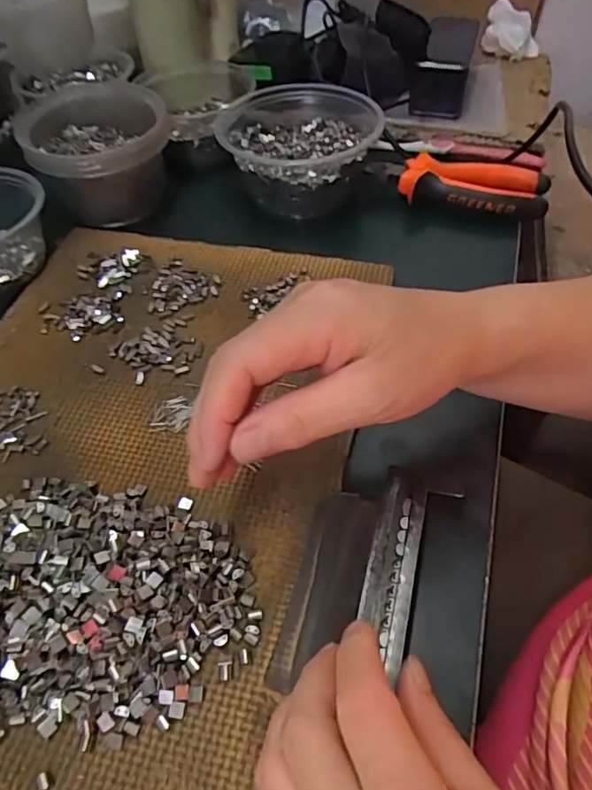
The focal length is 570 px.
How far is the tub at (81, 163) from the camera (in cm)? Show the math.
Edge pixels: (12, 133), (169, 133)
Actual span ≈ 13.0 cm
Apparent span = 169 - 12 = 157 px
Distance from the camera = focal length · actual span / apparent span = 570 · 13.0 / 157 = 47.2 cm
